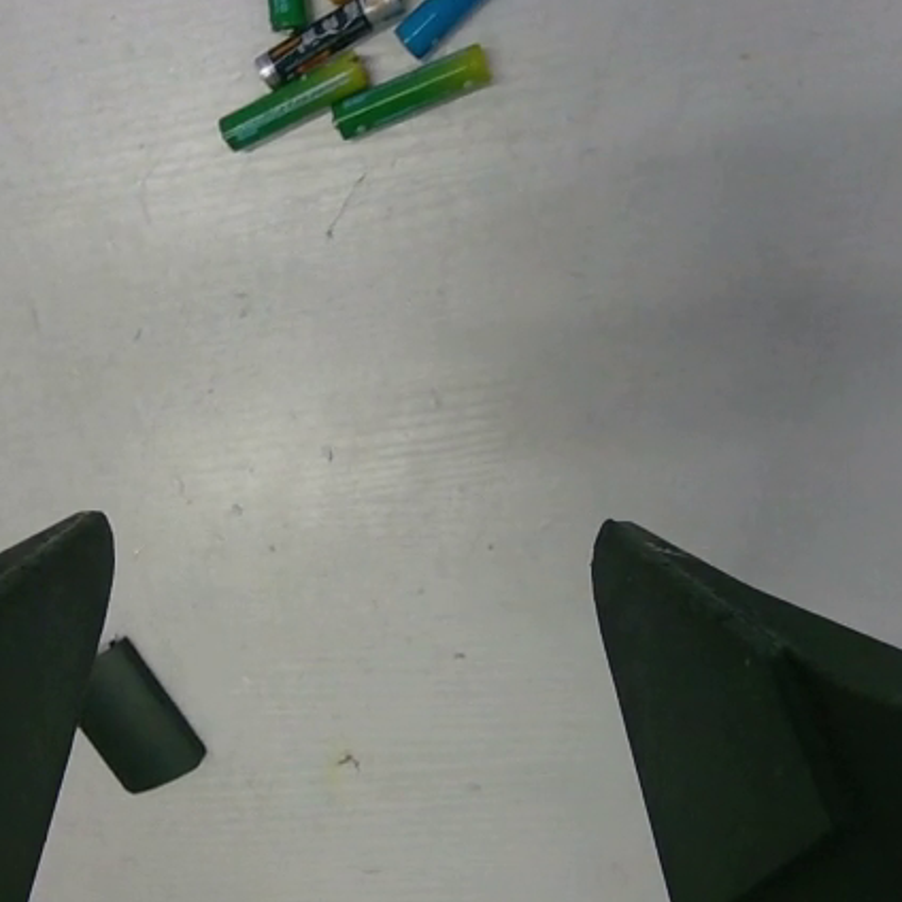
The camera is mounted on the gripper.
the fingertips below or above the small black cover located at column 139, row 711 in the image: Above
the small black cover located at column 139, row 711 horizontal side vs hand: Left
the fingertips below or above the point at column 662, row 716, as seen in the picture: Above
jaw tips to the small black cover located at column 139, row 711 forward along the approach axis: 0.035 m
